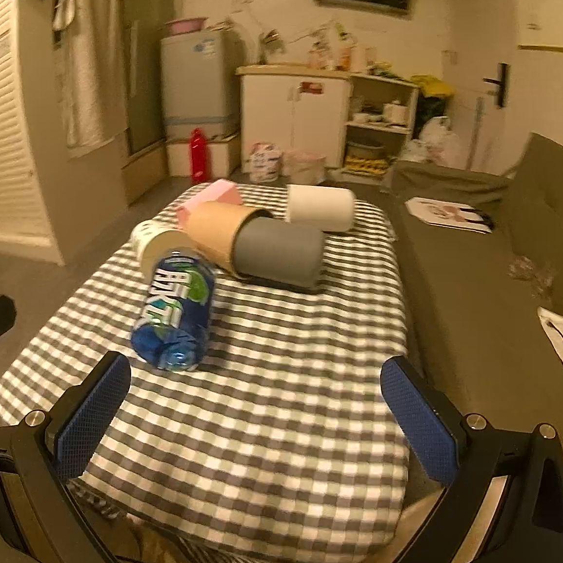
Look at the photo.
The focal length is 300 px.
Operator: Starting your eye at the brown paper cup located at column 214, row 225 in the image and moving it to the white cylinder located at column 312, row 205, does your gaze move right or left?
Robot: right
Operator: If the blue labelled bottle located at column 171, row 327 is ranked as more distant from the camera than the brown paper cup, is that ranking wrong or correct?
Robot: wrong
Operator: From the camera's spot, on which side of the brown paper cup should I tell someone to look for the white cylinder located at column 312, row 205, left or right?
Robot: right
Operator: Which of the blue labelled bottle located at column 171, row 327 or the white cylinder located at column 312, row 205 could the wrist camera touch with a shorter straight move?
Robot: the blue labelled bottle
